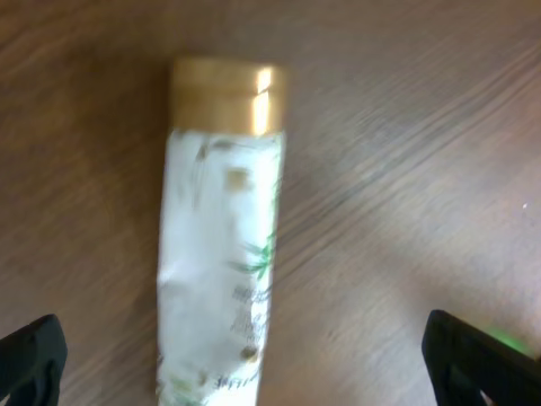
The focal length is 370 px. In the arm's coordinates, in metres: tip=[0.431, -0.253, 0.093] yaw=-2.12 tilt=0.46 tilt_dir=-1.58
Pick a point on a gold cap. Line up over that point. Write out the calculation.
Gold cap: at (227, 91)
Going straight down, the gripper lands at: (182, 248)
Offset right in the picture ≈ 0.015 m
Offset up in the picture ≈ 0.064 m
Picture right, in the arm's axes = (cos(yaw), sin(yaw)) = (cos(-2.12), sin(-2.12)) = (-0.522, -0.853)
Picture up, in the arm's axes = (-sin(yaw), cos(yaw)) = (0.853, -0.522)
Move = offset right × picture right + offset up × picture up = 0.015 × (-0.522, -0.853) + 0.064 × (0.853, -0.522) = (0.047, -0.046) m
New position = tip + move = (0.431, -0.253) + (0.047, -0.046) = (0.478, -0.299) m
Distance to move = √(0.047² + (-0.046)²) = 0.066 m
Already lined up (within 0.02 m)? 0.066 ≥ 0.02, so no
